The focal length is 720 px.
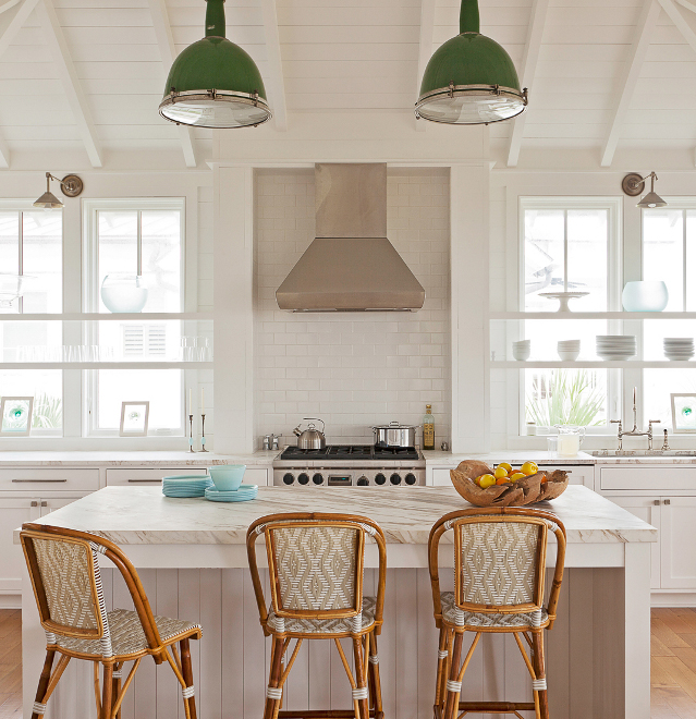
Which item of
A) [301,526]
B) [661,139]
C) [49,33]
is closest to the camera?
[301,526]

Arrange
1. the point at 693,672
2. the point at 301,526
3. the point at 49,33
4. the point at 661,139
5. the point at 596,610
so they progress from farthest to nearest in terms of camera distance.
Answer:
the point at 661,139 → the point at 49,33 → the point at 693,672 → the point at 596,610 → the point at 301,526

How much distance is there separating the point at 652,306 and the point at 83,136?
4201mm

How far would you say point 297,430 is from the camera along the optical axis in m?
5.27

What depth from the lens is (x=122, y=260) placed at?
5517 mm

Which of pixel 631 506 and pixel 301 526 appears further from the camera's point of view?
pixel 631 506

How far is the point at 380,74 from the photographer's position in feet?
15.7

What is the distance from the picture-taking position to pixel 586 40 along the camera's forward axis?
180 inches

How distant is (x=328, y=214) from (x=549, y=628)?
10.6 ft

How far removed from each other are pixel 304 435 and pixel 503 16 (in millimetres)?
2943

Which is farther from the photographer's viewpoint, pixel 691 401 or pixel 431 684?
pixel 691 401

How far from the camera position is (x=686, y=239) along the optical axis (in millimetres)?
5458

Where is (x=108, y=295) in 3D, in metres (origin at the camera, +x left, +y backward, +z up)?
(1.71, -5.19, 0.46)

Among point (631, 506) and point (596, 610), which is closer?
point (596, 610)

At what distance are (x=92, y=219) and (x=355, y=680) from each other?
415cm

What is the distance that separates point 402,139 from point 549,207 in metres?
1.30

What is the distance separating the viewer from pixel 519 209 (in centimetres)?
542

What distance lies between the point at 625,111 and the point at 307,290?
2452mm

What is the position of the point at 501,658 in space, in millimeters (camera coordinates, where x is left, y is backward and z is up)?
(-637, -2996, -1240)

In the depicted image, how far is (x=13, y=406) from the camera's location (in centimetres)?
545

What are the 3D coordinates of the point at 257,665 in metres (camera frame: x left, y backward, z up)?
(0.38, -3.02, -1.27)

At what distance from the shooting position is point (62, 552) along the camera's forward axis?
2.31 meters

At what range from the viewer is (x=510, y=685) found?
3.00m
